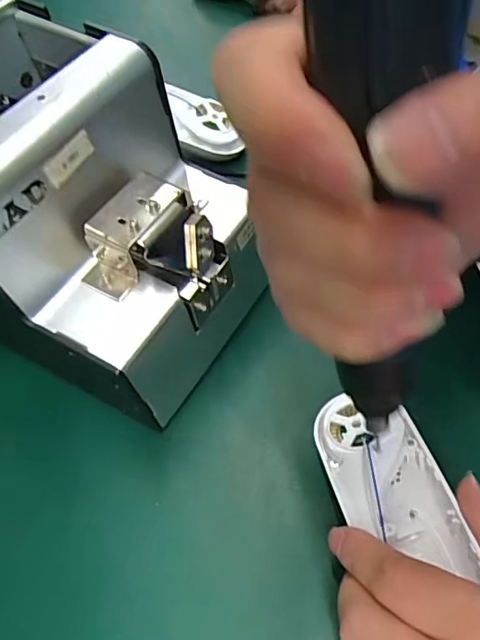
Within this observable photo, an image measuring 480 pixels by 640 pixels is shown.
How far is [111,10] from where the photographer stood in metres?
0.647

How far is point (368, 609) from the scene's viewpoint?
0.187m

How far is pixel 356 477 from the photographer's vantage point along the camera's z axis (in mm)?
246

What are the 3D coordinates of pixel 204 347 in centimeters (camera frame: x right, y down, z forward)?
(-1.7, 1.6, 29.1)

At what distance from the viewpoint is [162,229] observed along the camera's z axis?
0.249 m

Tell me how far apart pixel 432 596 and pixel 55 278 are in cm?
21.7

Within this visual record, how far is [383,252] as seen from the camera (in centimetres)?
12.0

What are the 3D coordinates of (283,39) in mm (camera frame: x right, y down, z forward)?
(11, -66, 121)

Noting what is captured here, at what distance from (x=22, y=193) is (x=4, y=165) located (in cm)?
1.3

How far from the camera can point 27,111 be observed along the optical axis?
23.1cm

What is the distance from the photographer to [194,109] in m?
0.396

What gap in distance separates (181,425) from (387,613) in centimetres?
15.3

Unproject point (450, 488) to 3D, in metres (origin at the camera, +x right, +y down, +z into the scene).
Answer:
(0.100, 0.080, 0.224)

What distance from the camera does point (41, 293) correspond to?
0.262 metres

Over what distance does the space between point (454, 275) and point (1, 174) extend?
0.571 feet

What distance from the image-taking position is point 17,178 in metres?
0.217

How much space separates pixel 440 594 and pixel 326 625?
0.090 metres
